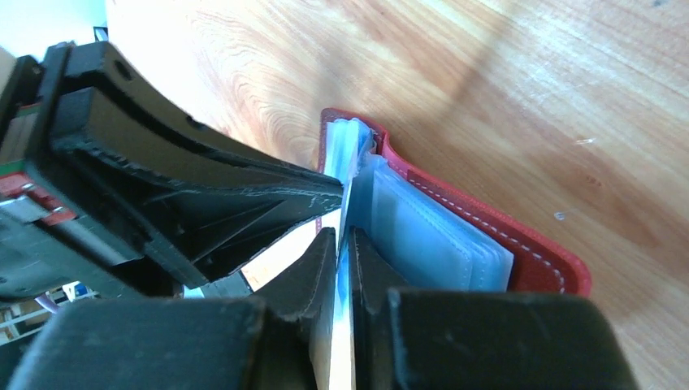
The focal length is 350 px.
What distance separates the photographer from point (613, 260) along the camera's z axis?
0.110 meters

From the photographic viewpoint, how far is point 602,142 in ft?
0.343

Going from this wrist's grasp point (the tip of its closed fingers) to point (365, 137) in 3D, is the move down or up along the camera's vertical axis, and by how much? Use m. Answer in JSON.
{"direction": "up", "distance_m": 0.044}

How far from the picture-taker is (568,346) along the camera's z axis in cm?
3.0

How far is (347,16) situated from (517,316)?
16.5cm

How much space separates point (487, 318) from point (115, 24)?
578mm

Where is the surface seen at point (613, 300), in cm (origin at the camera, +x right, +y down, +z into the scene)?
(8.9, 3.5, 11.2)

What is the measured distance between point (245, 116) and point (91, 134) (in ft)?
0.569

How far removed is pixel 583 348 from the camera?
3.0cm

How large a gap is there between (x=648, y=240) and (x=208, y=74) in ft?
0.981

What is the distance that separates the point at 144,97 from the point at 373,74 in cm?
9.7

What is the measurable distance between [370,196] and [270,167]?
0.053 m

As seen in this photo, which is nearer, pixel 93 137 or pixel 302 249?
pixel 93 137

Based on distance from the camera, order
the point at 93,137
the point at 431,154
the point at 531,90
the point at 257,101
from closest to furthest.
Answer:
the point at 93,137, the point at 531,90, the point at 431,154, the point at 257,101

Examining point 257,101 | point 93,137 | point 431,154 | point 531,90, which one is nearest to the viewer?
point 93,137

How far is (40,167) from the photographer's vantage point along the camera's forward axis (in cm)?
8.5

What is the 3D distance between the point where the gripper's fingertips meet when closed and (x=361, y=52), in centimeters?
8.8

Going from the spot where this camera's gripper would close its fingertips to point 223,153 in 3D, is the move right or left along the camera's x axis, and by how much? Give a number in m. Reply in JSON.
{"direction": "left", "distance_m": 0.043}

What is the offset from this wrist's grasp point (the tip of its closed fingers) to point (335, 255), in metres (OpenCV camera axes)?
(0.004, 0.005, -0.022)

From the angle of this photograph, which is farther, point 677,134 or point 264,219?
point 264,219

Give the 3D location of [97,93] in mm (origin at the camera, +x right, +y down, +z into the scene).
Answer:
(-72, -30, 102)

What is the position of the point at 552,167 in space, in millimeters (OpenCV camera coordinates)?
(71, -9, 117)

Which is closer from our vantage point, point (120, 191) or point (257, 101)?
point (120, 191)

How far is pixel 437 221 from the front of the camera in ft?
0.335

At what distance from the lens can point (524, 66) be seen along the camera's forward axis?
0.115 m

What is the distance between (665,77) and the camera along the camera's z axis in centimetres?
9.1

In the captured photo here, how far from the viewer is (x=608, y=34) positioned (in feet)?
0.320
